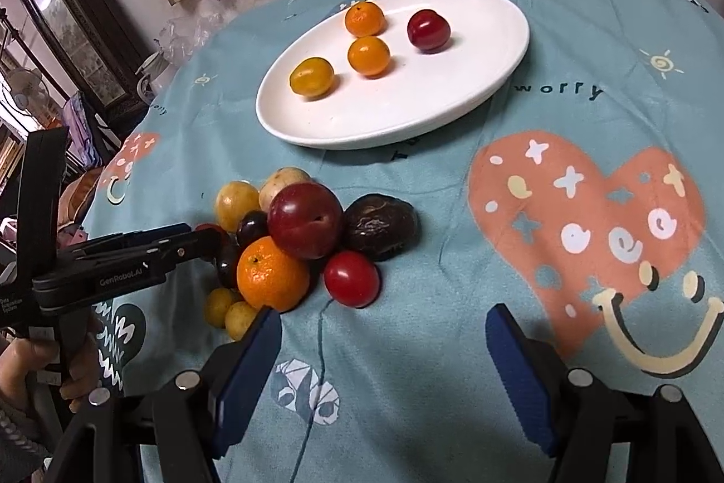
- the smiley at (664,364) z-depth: 11.2 cm
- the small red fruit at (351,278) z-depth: 17.7 cm
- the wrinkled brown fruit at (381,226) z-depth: 18.3 cm
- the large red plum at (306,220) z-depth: 16.8 cm
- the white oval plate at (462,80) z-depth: 25.6 cm
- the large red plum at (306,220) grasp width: 4.1 cm
